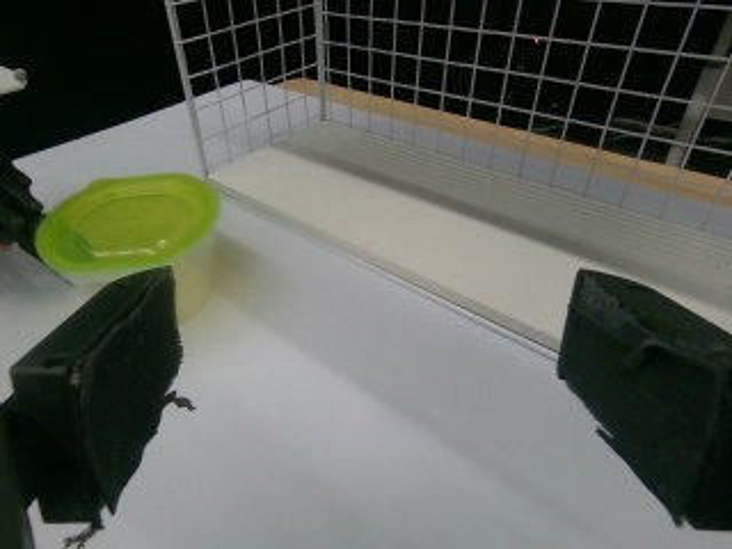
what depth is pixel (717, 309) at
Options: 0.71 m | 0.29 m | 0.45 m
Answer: 0.29 m
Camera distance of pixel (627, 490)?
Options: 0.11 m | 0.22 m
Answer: 0.22 m
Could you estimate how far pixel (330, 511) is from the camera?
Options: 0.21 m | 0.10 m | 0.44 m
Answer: 0.21 m
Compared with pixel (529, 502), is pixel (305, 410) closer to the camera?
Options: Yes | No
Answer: No
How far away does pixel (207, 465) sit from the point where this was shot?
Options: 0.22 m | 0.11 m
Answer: 0.22 m
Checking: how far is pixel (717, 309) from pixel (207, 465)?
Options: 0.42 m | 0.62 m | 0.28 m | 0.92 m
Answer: 0.28 m
